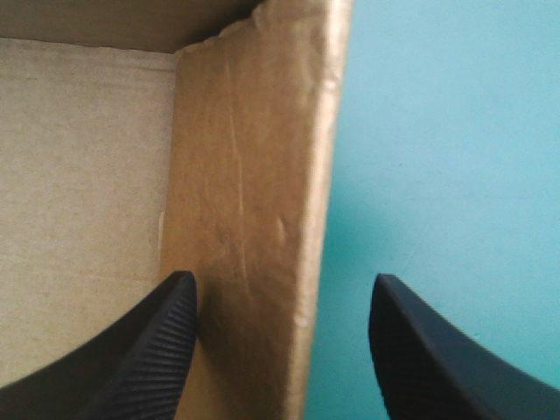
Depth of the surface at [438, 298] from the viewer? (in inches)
7.2in

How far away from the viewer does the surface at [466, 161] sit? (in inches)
7.0in

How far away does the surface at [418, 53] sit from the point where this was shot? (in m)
0.172m

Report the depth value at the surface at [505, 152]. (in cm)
17.6cm

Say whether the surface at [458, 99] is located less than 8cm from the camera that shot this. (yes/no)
no

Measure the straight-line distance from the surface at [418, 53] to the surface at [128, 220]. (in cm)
13.5cm

